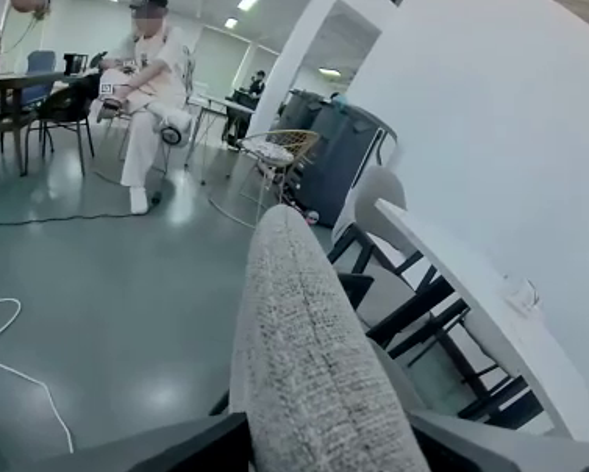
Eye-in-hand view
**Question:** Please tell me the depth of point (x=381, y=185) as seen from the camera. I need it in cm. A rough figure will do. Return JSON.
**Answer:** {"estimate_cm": 89}

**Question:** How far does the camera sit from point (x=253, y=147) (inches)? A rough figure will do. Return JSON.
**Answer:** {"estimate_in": 60}

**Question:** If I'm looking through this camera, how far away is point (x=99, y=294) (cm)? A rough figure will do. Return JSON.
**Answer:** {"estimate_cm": 79}

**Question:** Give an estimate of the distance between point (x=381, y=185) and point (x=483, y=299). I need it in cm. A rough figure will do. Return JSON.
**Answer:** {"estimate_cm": 66}

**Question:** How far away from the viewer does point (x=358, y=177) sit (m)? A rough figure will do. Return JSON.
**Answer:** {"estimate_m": 2.02}

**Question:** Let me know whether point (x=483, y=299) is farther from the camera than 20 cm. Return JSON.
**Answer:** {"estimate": true}

